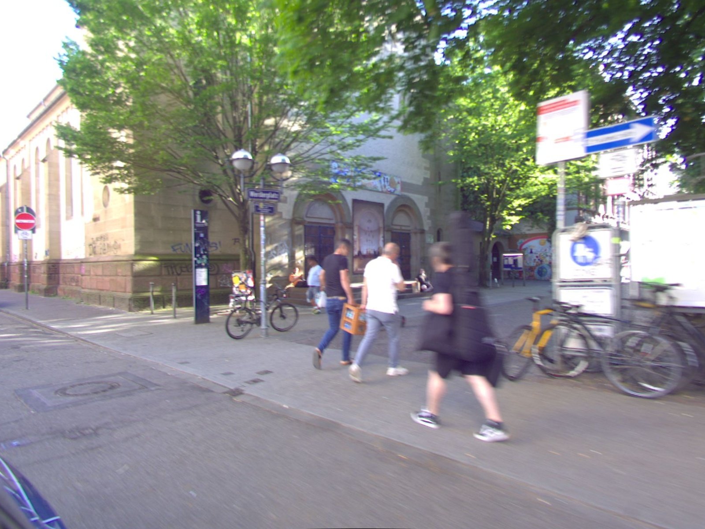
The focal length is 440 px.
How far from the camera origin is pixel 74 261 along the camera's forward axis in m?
19.7

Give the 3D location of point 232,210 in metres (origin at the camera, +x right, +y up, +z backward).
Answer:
(-3.59, 1.57, -13.36)

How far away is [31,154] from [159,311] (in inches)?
763

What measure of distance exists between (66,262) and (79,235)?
191 cm

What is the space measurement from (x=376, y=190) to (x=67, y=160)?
14650 mm

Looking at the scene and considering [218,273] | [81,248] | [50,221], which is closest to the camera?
[218,273]

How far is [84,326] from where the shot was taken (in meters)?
10.5

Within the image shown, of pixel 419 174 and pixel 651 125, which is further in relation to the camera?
pixel 419 174

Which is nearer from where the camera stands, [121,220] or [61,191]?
[121,220]

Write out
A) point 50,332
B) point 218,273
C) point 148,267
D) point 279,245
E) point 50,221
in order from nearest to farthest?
point 50,332 < point 148,267 < point 218,273 < point 279,245 < point 50,221

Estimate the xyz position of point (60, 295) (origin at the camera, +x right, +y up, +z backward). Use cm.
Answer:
(-1321, -136, -2029)

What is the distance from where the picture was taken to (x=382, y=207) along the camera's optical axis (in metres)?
21.2

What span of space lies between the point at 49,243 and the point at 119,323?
1381 cm

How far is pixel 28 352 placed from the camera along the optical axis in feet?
24.2

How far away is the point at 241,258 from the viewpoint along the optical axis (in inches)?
652

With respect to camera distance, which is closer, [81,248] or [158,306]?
[158,306]

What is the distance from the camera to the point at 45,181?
21.5 m

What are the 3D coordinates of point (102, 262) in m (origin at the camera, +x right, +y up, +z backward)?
(-8.71, 0.08, -15.57)

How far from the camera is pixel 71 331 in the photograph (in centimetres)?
1005

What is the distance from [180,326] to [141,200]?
5.90 m

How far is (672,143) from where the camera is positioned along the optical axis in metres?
4.79

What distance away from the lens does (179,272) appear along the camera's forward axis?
14.9 m

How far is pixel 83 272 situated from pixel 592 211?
3287cm
